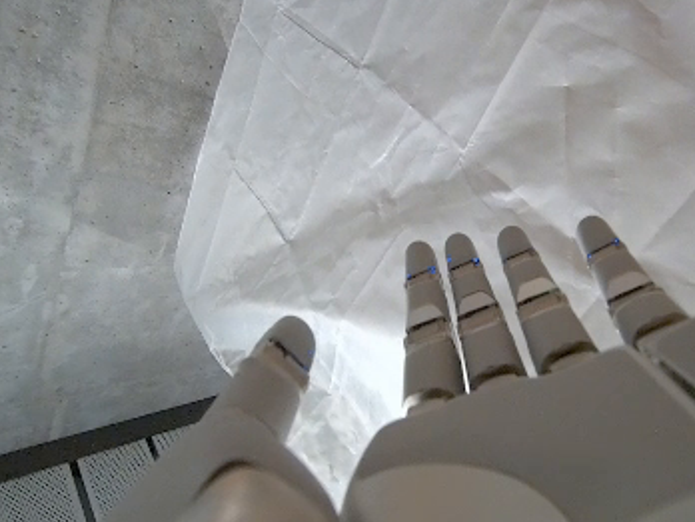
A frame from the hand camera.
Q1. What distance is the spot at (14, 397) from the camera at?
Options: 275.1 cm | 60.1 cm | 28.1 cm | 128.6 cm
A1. 128.6 cm

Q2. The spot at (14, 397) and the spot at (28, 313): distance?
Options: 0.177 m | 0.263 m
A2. 0.263 m

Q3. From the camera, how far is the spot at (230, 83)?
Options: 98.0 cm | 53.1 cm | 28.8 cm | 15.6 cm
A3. 98.0 cm

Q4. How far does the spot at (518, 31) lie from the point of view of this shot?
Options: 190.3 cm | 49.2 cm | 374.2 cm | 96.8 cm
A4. 49.2 cm

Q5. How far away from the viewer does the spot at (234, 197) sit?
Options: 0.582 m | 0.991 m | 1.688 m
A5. 0.991 m

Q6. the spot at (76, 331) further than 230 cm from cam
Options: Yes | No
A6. No

